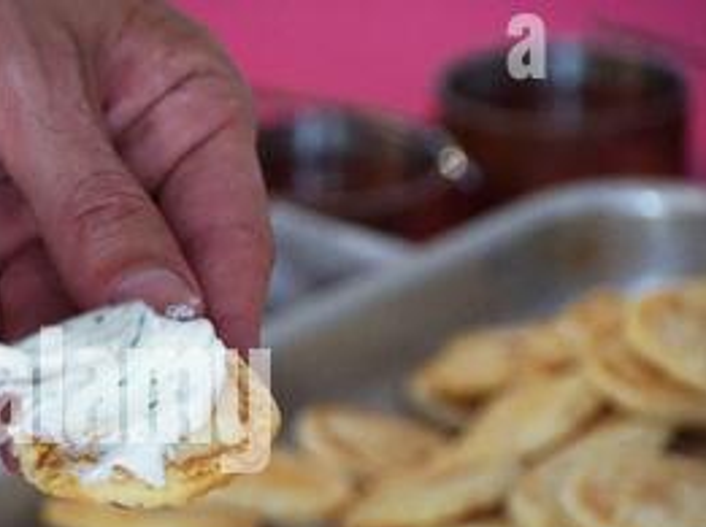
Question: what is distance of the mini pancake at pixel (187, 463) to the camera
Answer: 722 millimetres

